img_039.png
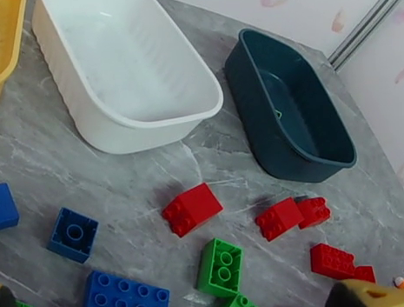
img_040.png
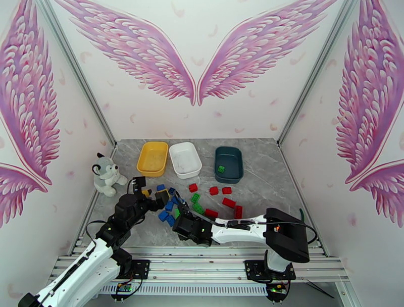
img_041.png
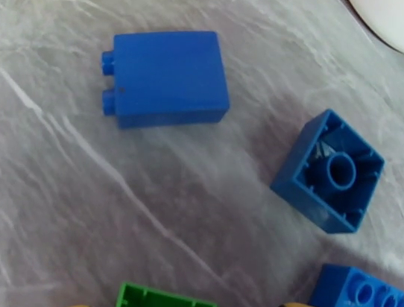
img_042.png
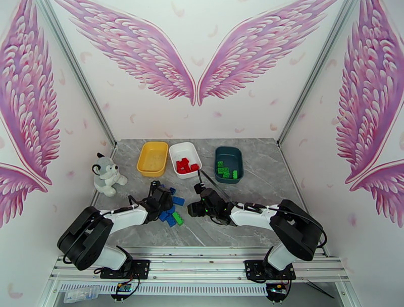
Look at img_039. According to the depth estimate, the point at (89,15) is 44.7 cm from the camera.
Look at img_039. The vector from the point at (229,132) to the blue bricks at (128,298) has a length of 26.8 cm.
